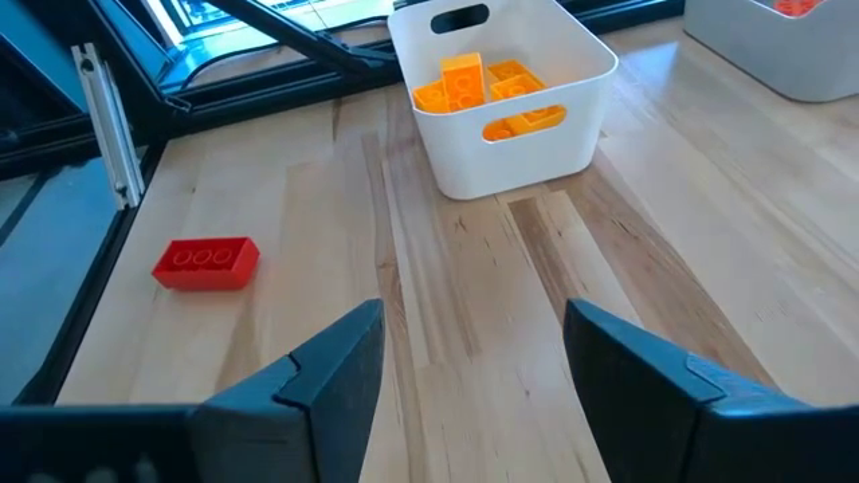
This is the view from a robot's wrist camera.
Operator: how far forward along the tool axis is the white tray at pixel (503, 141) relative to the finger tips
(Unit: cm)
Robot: I'd say 20.2 centimetres.
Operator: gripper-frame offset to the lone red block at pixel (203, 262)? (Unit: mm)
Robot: Using the gripper's own axes, the move from the fingertips to the lone red block at pixel (203, 262) is 174 millimetres to the left, 63 millimetres down and 181 millimetres forward.
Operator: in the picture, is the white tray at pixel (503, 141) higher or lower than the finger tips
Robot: In the picture, the white tray at pixel (503, 141) appears higher than the finger tips.
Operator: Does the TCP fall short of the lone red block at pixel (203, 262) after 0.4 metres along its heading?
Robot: No.
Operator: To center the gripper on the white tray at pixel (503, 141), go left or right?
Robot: Should be right.
